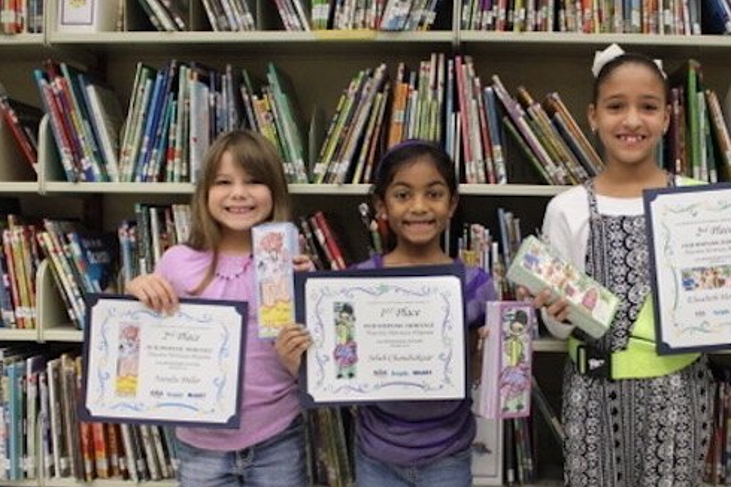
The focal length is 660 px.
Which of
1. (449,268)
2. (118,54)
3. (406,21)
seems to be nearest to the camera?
(449,268)

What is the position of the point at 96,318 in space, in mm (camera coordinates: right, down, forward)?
(-649, 183, 1681)

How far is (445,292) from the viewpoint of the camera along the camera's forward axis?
1520mm

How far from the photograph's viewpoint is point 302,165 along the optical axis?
6.35 ft

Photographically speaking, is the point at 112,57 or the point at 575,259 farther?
the point at 112,57

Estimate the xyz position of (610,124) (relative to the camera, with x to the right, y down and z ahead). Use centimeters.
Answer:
(59, -28, 154)

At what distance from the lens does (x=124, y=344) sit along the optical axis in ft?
5.49

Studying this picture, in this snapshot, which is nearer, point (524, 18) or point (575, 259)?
point (575, 259)

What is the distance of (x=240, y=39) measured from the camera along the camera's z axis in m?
1.92

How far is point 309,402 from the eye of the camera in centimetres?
155

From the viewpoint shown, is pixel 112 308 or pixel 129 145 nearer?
pixel 112 308

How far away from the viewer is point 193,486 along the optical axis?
65.7 inches

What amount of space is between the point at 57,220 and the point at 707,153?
1954 mm

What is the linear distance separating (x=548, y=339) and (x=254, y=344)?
80 centimetres

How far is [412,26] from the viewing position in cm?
185

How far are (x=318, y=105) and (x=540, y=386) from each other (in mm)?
1193

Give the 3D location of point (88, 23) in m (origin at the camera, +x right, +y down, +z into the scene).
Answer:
(-0.78, -0.63, 1.98)

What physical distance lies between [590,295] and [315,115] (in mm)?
1002

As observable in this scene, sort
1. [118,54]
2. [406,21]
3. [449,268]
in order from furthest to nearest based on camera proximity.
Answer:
[118,54] > [406,21] > [449,268]

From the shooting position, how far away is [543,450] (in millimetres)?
2067

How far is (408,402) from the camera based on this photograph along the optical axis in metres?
1.56

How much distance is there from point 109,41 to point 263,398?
112cm

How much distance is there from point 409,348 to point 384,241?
0.48 m
